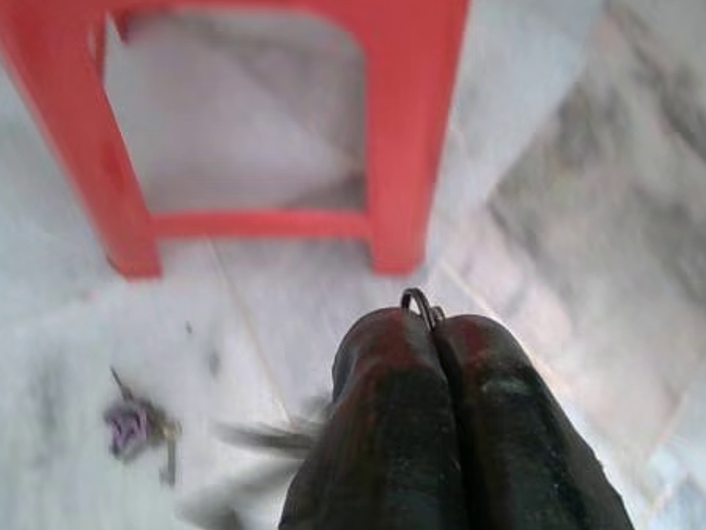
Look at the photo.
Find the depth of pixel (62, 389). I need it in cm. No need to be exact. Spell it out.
Sixty-six centimetres.
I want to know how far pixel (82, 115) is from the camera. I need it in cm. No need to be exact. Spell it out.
Forty-four centimetres.
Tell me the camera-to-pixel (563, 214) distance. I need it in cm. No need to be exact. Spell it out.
Seventy-five centimetres.
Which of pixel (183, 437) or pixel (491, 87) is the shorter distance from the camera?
Pixel (183, 437).
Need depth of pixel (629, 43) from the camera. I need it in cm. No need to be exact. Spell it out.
Eighty-five centimetres.
